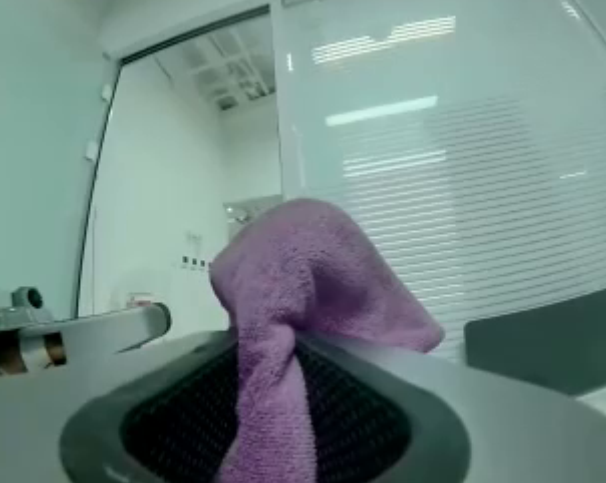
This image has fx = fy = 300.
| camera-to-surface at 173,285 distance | 2.15 m |
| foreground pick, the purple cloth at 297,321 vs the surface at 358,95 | The purple cloth at 297,321 |
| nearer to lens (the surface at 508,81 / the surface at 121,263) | The surface at 508,81 |
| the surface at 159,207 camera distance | 2.07 m |
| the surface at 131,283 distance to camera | 1.62 m |
